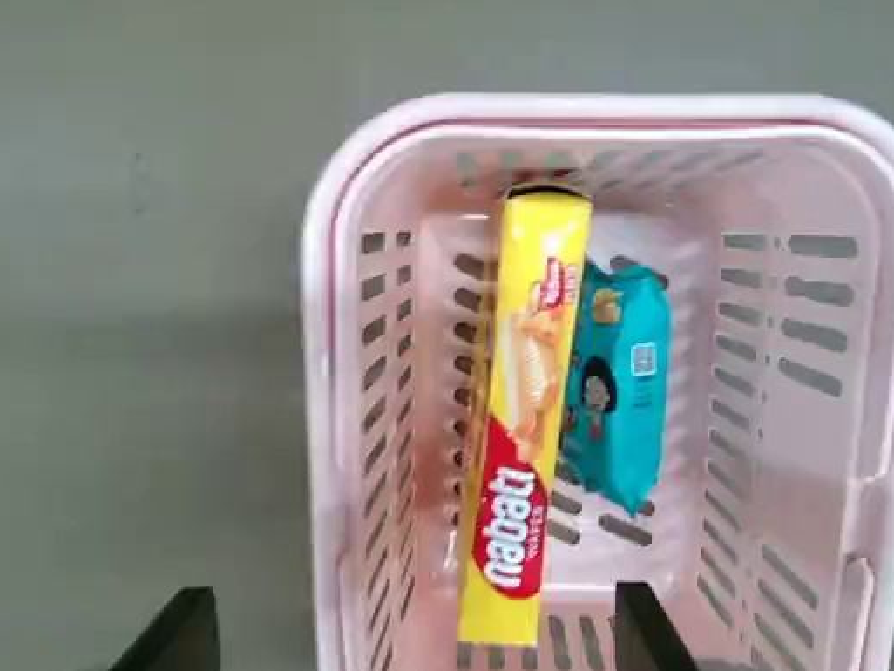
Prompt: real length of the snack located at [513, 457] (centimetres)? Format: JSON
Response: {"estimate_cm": 19.8}

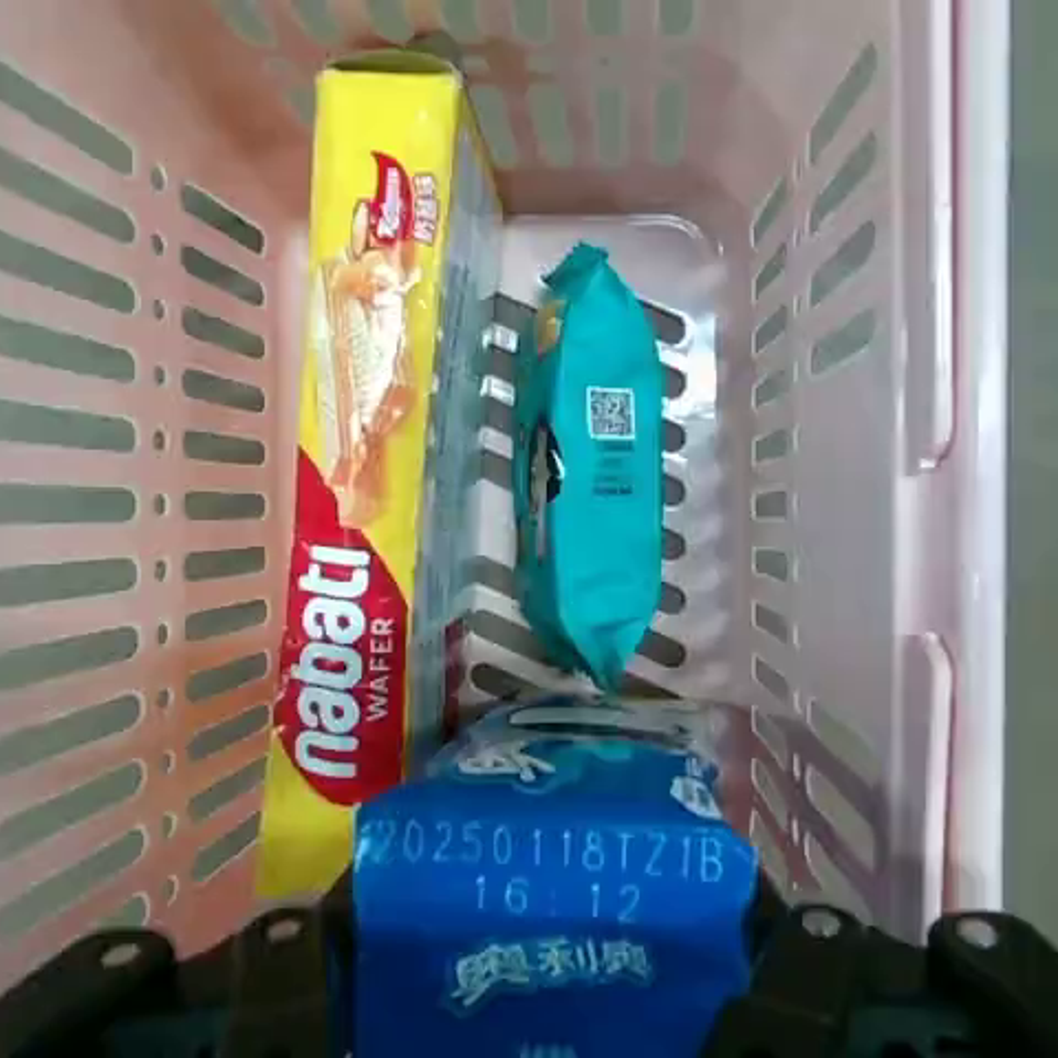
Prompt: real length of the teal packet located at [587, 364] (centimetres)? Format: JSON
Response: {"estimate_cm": 11.9}

